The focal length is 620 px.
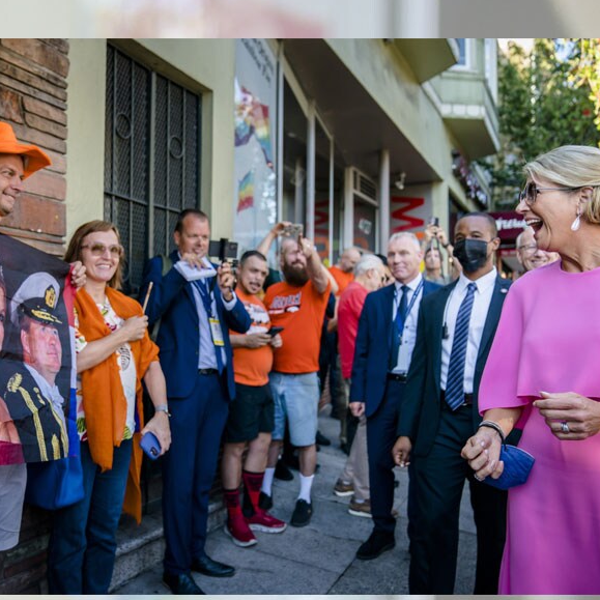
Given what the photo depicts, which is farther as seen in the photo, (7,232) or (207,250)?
(207,250)

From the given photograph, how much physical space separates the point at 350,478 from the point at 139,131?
11.0 ft

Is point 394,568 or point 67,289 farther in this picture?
point 394,568

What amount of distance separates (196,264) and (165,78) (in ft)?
6.11

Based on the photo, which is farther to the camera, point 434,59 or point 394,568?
point 434,59

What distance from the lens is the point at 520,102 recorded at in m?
22.8

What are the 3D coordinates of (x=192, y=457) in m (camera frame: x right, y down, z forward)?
(-0.63, 0.92, 3.55)

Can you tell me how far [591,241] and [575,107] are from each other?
64.0 ft

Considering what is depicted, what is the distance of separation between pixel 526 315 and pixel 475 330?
0.96 m

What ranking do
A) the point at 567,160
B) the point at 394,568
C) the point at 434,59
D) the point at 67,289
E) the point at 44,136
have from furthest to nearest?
the point at 434,59
the point at 394,568
the point at 44,136
the point at 67,289
the point at 567,160

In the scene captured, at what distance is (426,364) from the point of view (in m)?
3.29

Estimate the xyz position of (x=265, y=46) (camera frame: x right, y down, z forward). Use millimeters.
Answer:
(-364, -2652, 6591)

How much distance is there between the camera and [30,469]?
2728 mm

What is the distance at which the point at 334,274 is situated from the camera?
7105mm

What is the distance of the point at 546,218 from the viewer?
6.90 feet

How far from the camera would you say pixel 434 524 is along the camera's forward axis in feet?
10.1

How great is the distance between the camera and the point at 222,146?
533cm

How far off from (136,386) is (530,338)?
6.36ft

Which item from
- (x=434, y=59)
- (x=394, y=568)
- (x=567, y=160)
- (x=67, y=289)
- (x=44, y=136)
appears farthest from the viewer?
(x=434, y=59)

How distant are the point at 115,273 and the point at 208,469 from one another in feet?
4.34

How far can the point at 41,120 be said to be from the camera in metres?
3.23

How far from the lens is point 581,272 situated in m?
2.10

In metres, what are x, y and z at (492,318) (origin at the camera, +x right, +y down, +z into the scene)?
(0.95, 0.09, 3.12)
